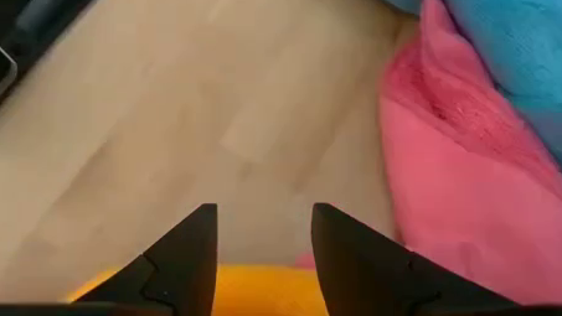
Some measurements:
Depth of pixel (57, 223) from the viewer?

~0.172 m

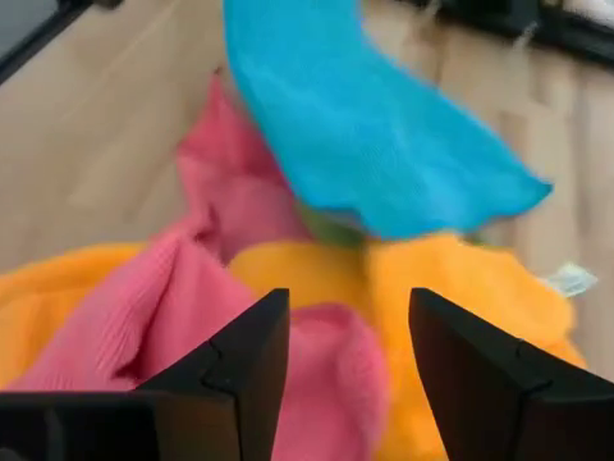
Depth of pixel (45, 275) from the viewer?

~0.224 m

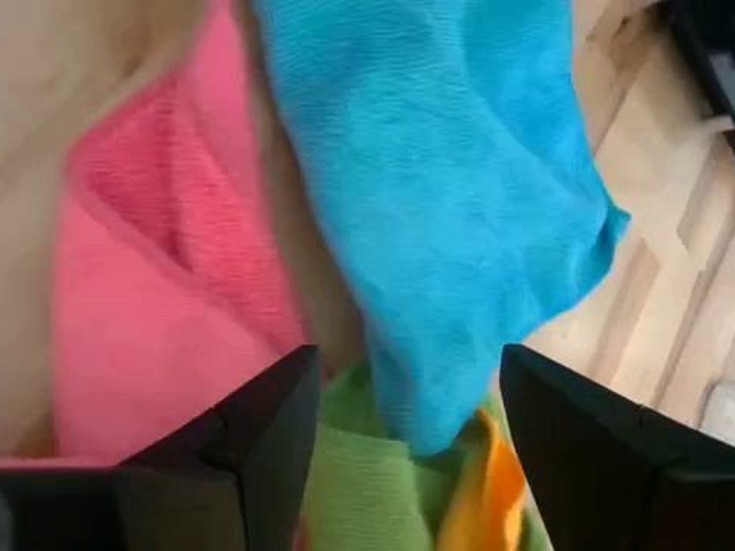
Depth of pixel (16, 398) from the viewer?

~0.141 m

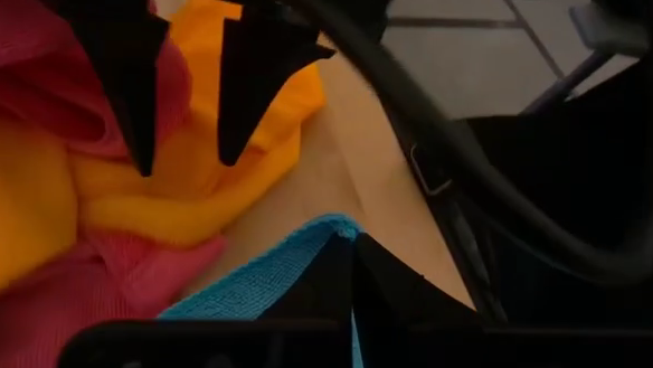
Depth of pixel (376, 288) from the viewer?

~0.072 m

